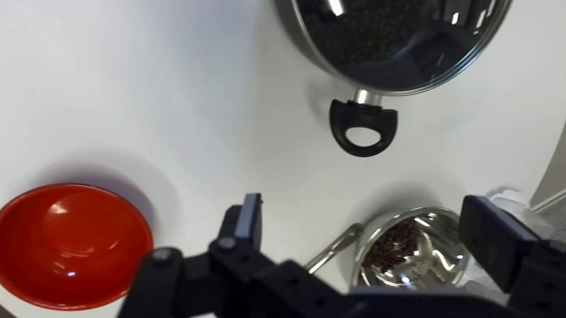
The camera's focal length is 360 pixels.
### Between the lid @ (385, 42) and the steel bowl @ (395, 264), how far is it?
about 35.3 cm

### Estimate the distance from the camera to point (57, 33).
about 37.5 cm

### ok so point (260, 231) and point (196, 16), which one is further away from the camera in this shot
point (196, 16)

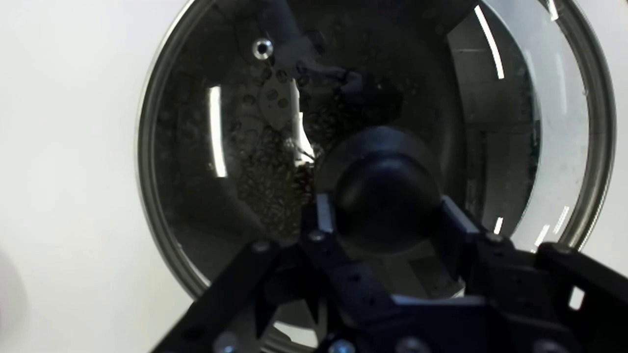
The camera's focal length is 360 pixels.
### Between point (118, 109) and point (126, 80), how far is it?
about 2.8 cm

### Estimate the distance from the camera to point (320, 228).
about 13.6 cm

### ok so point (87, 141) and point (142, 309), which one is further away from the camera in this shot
point (142, 309)

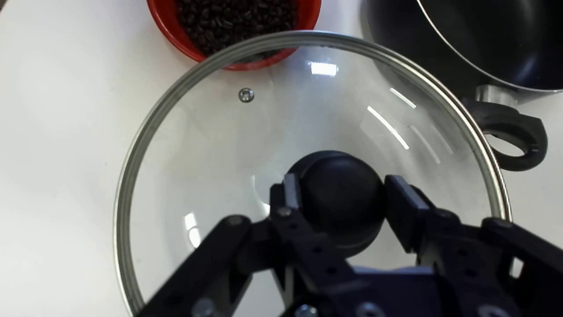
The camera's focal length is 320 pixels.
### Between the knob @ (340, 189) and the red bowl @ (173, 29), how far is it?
about 23.4 cm

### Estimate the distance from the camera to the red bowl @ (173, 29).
about 29.9 cm

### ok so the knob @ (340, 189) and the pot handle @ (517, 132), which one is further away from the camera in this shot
the pot handle

